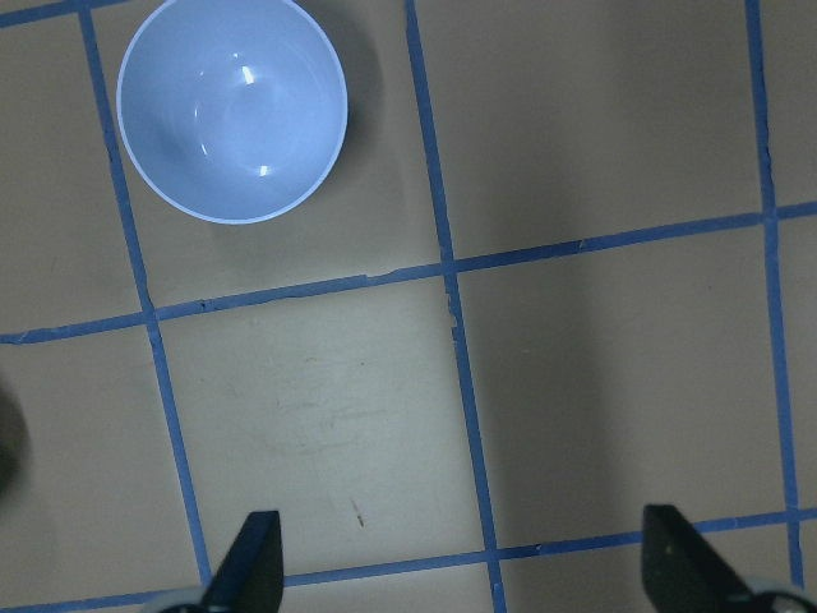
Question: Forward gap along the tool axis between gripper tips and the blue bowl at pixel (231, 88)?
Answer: 29.5 cm.

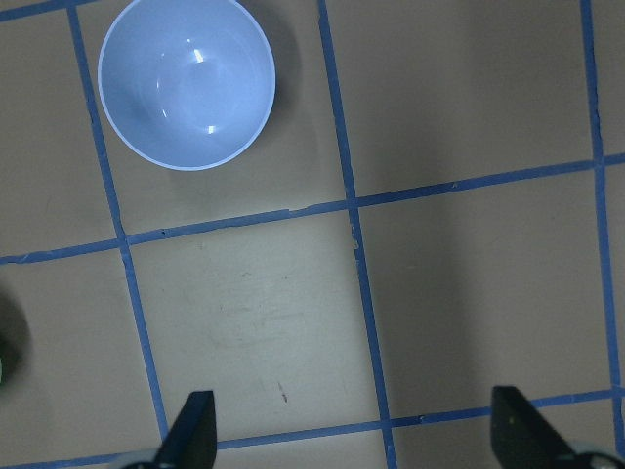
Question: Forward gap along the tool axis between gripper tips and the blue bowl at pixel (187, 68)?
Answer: 29.4 cm.

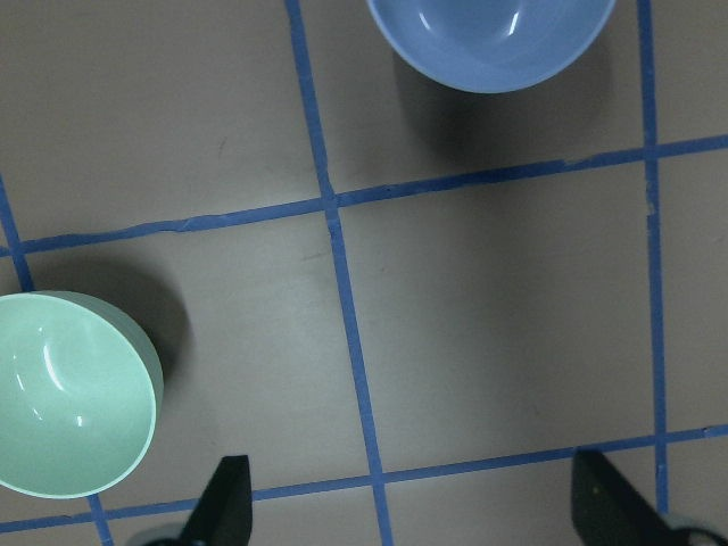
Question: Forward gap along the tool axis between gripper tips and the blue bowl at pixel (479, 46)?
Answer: 22.2 cm.

